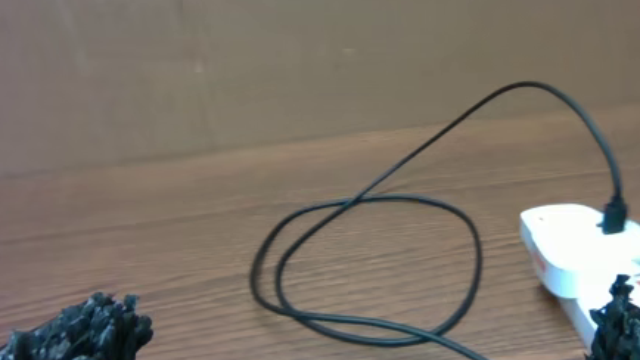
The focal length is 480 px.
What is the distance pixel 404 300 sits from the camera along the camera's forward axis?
1.177ft

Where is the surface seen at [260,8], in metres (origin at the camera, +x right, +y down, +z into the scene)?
(-0.071, -0.207, 0.572)

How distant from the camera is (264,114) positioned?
2.079ft

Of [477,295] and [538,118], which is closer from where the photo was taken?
[477,295]

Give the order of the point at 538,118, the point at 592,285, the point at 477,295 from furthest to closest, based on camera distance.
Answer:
1. the point at 538,118
2. the point at 477,295
3. the point at 592,285

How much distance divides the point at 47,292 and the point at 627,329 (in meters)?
0.464

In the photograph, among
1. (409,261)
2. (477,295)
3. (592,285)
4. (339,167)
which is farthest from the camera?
(339,167)

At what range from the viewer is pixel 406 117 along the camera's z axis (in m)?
0.625

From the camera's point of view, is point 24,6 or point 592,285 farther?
point 24,6

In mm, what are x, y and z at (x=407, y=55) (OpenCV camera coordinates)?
(111, -157, 588)

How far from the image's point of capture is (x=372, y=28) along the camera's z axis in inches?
22.68

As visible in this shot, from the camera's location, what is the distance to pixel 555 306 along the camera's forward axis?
0.326m

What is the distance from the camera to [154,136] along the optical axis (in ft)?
2.150

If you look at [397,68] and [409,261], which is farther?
[397,68]

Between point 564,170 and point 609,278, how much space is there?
21.9cm

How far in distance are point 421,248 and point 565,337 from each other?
5.29 inches

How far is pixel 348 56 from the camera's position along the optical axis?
1.946 ft

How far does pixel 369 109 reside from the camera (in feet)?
2.045

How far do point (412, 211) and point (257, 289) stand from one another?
6.40 inches

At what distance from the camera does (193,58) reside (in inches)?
23.80

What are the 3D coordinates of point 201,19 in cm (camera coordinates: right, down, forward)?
(-14.2, -19.4, 58.2)

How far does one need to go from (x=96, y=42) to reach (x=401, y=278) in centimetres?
47.2

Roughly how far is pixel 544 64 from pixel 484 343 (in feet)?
1.366
